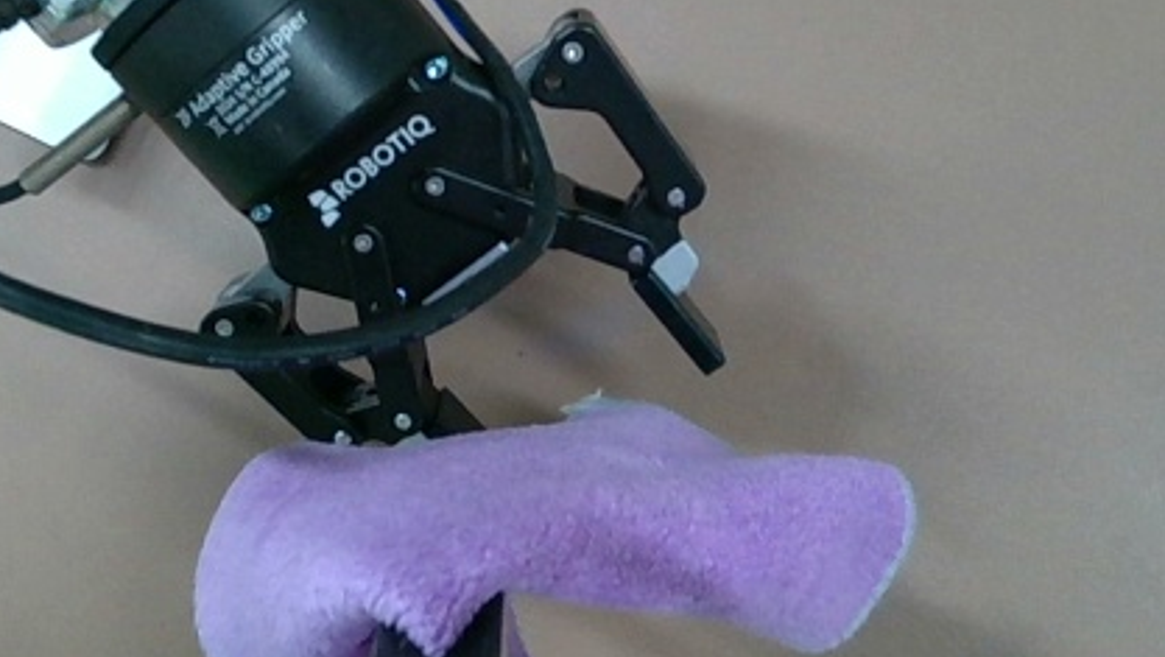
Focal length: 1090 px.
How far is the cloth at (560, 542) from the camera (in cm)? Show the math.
True size ≈ 11.8 cm
Edges: (198, 579), (912, 507)
Size in the image = sqrt((912 - 198)^2 + (579 - 507)^2) = 718 px
Distance = focal length * true size / size in the image = 1090 * 11.8 / 718 = 17.9 cm
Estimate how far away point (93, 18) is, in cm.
23.9
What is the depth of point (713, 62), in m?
0.467
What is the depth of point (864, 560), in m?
0.179
